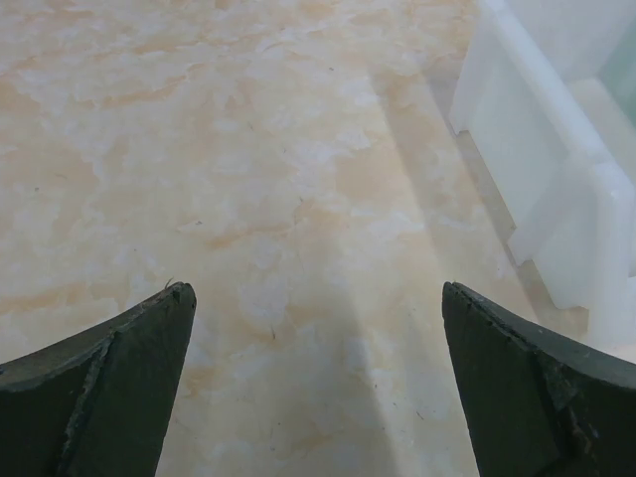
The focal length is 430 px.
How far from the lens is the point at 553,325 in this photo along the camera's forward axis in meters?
0.202

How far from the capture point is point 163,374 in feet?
0.396

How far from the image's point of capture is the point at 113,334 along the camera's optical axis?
0.319 ft

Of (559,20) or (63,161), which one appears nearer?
(559,20)

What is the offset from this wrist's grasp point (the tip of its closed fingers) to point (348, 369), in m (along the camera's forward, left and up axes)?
(0.046, -0.014, -0.040)

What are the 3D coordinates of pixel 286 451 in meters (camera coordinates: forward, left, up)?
(0.179, 0.013, -0.089)

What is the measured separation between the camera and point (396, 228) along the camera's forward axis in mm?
231

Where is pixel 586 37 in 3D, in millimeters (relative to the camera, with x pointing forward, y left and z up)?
(249, -157, 118)

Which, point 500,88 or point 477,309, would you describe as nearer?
point 477,309

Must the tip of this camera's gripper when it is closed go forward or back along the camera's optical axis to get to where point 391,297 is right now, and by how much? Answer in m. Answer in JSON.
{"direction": "forward", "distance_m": 0.062}

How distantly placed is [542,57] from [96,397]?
19.9cm

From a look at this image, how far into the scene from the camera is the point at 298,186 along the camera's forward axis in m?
0.246

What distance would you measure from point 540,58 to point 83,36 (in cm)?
31.8

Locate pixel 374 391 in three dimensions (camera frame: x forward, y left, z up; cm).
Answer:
(19.0, -2.5, -6.8)

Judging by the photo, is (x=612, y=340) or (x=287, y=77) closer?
(x=612, y=340)

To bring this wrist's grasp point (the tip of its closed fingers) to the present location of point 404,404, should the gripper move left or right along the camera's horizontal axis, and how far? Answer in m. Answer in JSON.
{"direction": "right", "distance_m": 0.038}

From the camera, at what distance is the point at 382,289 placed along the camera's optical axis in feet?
0.700

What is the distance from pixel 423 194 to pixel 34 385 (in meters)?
0.209

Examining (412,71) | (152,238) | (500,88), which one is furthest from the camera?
(412,71)

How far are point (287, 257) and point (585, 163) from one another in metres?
0.137

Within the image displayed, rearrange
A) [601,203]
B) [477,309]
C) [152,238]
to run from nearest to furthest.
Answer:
[477,309], [601,203], [152,238]

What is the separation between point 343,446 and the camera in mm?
179

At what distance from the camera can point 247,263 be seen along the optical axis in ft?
0.731

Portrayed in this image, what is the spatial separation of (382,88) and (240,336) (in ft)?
0.604

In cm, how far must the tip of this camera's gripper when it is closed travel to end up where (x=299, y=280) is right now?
6.8

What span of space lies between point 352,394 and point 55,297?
0.156 meters

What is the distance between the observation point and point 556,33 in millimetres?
242
